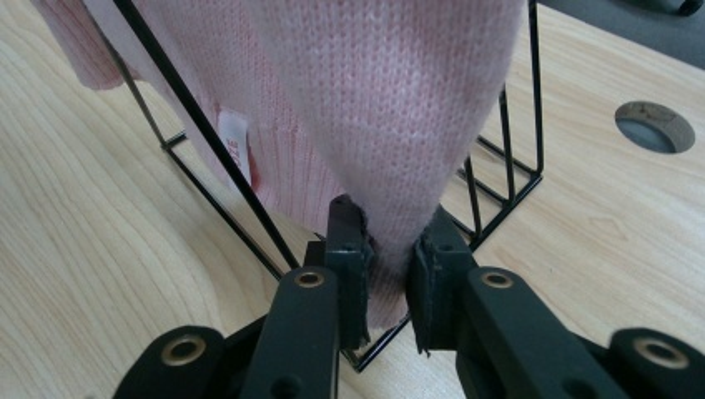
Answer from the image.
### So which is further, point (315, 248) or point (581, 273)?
Point (581, 273)

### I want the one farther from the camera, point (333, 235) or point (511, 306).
Point (333, 235)

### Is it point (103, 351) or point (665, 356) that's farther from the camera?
Point (103, 351)

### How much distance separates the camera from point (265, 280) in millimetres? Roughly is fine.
Around 194 mm

